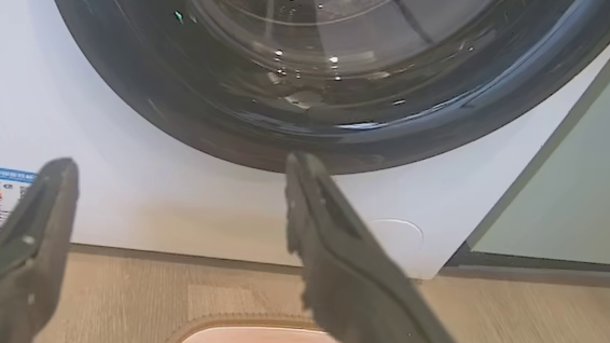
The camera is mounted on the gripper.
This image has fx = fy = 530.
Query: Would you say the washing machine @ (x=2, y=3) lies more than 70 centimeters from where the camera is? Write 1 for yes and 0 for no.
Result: 0
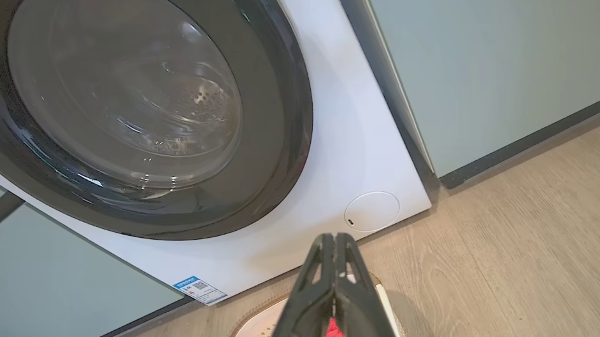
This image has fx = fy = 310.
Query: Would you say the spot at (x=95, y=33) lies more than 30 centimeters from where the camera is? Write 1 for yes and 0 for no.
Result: 1
